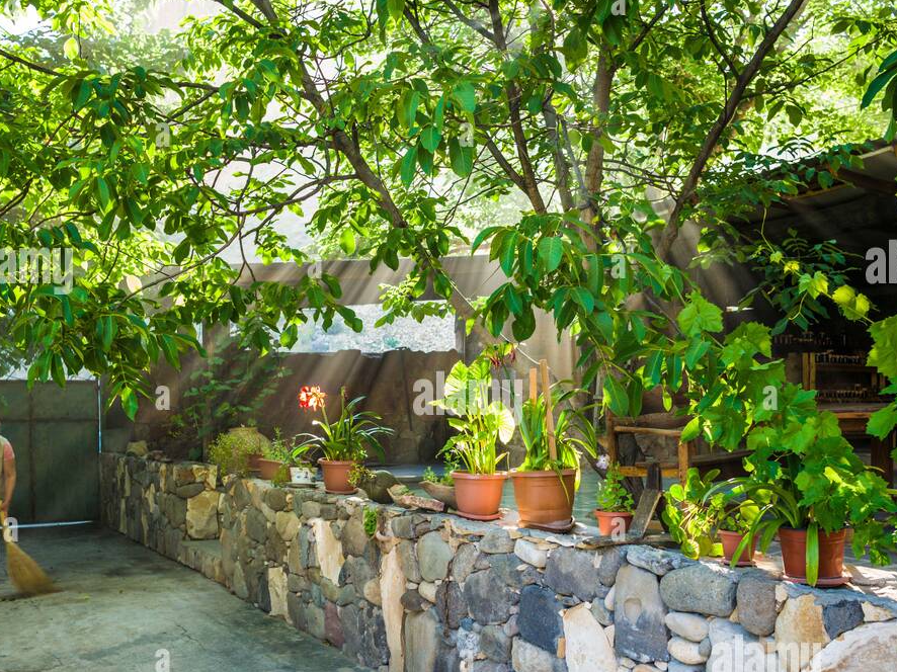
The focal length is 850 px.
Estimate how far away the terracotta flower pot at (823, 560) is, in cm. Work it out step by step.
Endpoints: (777, 535), (846, 535)
Actual size ≈ 23.3 cm
Apparent size = 846 - 777 = 69 px
Distance from the camera = focal length · actual size / apparent size = 850 · 23.3 / 69 = 287.0 cm
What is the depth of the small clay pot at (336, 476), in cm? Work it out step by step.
Endpoints: (320, 467), (357, 467)
Actual size ≈ 25.7 cm
Apparent size = 357 - 320 = 37 px
Distance from the camera = focal length · actual size / apparent size = 850 · 25.7 / 37 = 590.4 cm
